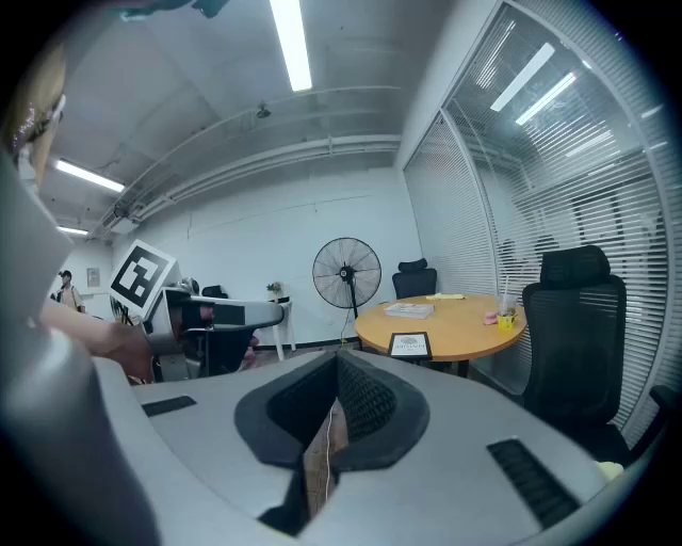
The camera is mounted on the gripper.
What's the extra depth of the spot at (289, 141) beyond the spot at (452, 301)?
1.03 m
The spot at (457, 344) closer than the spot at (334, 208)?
Yes
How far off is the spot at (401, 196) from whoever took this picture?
2.26 m
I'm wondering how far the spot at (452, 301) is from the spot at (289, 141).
2.90 m
